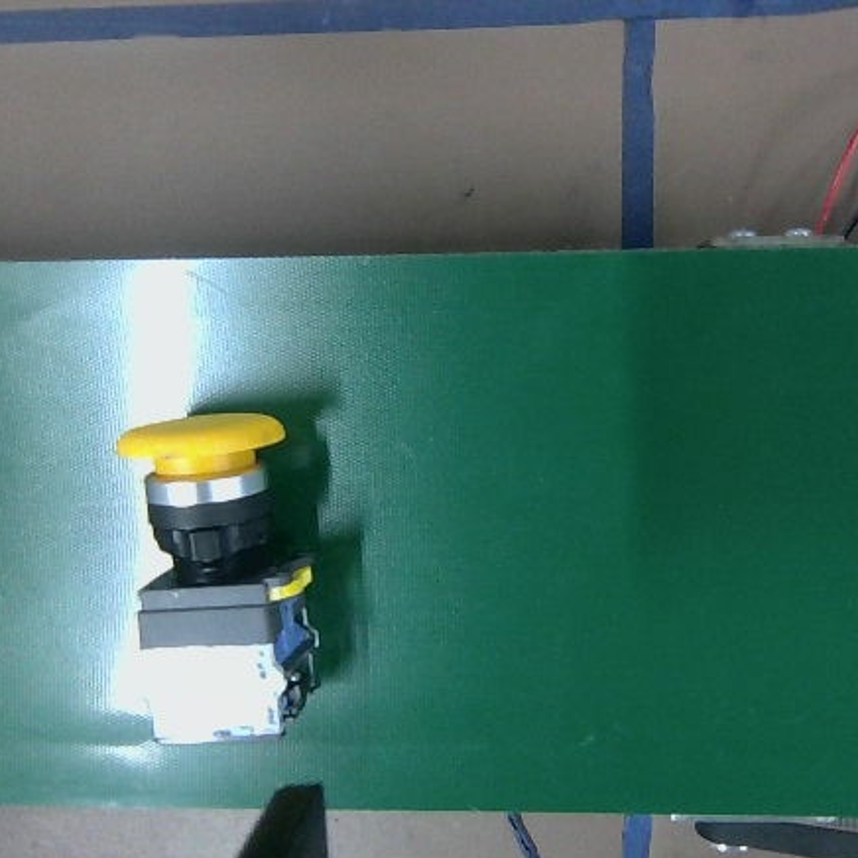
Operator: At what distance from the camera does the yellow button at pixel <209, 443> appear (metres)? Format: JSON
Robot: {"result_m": 0.218}
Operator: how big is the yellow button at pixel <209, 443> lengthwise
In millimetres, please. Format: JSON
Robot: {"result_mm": 38}
